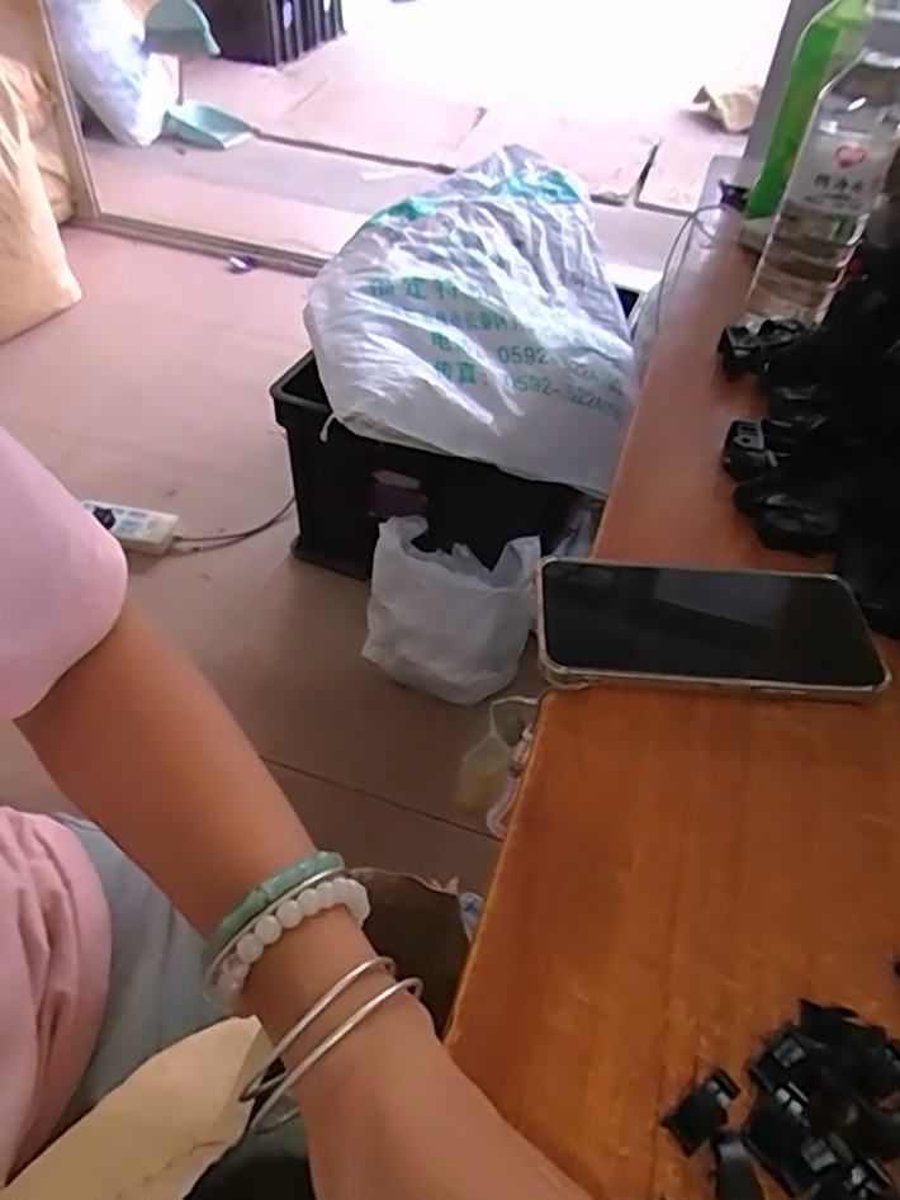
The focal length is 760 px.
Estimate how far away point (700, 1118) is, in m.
0.238
